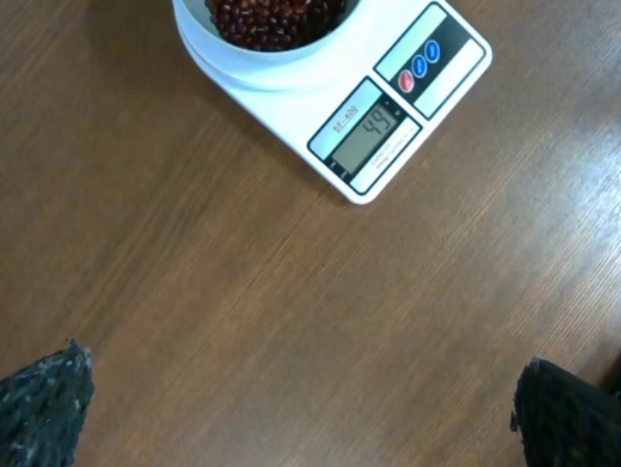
**Question:** So how far away from us is the display near (377, 124) in this picture?
**Answer:** 32.9cm

**Question:** So how far away from us is the scale near (353, 103) in this picture?
**Answer:** 32.6cm

**Question:** need to line up on the scale near (353, 103), how much each way
**Answer:** 3.0cm to the right; 0.3cm up

